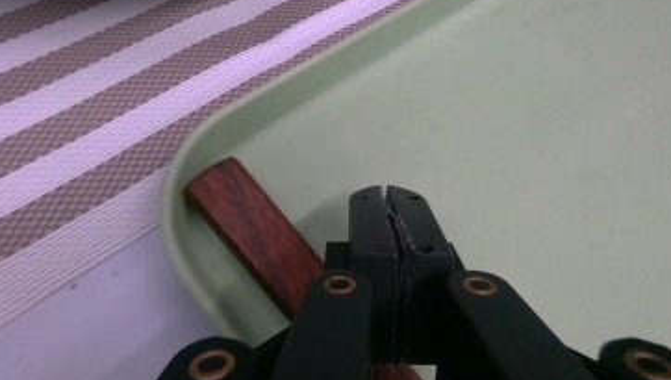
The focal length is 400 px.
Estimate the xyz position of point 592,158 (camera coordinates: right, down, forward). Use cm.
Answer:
(9.1, -1.1, 13.9)

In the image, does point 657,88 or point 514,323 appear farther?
point 657,88

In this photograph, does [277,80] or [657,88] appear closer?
[277,80]

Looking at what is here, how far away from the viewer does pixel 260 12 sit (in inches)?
5.95

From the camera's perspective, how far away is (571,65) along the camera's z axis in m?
0.157

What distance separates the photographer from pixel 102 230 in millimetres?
110

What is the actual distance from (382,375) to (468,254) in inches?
2.00

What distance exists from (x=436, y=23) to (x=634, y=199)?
0.095 meters

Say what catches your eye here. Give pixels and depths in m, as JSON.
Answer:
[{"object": "reddish wooden handle", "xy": [247, 223], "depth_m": 0.109}]

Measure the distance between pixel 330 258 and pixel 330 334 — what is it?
0.087 ft

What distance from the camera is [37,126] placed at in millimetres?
121

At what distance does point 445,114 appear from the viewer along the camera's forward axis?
0.139 metres

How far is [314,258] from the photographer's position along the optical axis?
0.315 feet

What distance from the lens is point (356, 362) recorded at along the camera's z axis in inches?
2.08

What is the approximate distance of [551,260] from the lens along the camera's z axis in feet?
0.394

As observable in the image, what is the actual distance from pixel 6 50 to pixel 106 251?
0.254ft

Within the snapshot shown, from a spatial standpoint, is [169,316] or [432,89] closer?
[169,316]

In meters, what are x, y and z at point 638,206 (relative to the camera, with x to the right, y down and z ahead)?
(0.103, 0.006, 0.132)
